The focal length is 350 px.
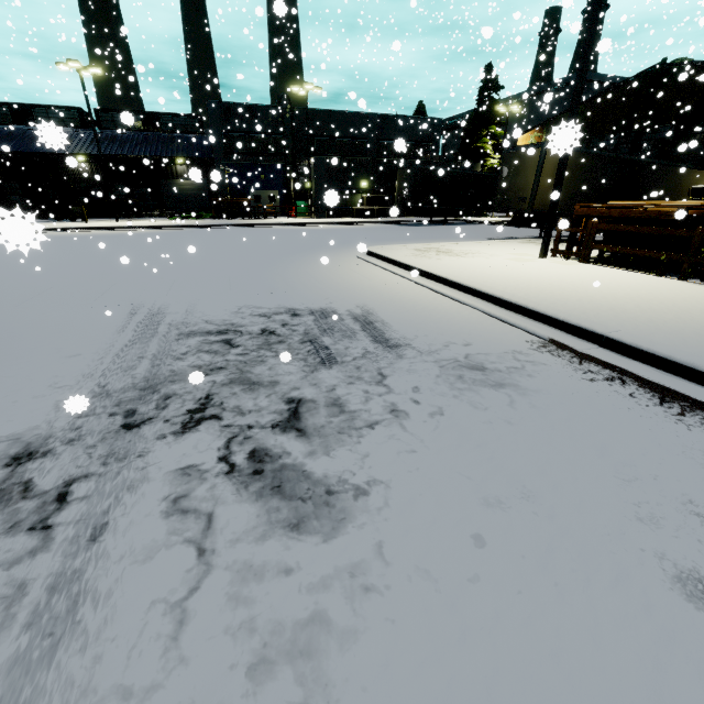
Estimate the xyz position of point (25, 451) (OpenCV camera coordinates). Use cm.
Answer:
(-287, 87, 309)

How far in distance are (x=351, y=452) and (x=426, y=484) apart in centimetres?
69

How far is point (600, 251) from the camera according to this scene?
11133mm

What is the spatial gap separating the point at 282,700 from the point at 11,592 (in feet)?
5.54

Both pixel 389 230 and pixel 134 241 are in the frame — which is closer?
pixel 134 241

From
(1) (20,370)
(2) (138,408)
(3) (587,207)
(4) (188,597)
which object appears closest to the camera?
(4) (188,597)

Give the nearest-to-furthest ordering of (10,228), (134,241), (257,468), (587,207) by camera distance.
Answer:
(10,228) < (257,468) < (587,207) < (134,241)

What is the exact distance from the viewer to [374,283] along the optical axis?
925 centimetres

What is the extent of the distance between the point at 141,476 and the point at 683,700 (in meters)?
3.44

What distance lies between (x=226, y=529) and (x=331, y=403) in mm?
1700

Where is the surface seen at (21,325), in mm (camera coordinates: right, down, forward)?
(-5818, -474, 6195)

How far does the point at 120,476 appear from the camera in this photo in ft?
9.20

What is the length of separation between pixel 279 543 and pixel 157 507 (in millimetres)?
986

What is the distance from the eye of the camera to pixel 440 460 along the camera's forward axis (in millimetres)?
2992

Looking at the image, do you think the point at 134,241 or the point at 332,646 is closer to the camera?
the point at 332,646

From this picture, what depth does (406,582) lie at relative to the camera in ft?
6.70

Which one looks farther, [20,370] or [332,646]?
[20,370]

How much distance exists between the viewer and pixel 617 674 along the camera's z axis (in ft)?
5.42

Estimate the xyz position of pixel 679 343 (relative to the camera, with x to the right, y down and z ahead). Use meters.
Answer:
(4.36, -0.11, 4.69)

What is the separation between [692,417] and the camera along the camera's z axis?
359 centimetres

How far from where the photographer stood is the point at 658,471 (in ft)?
9.43

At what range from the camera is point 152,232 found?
73.5 ft

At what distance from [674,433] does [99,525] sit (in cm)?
489
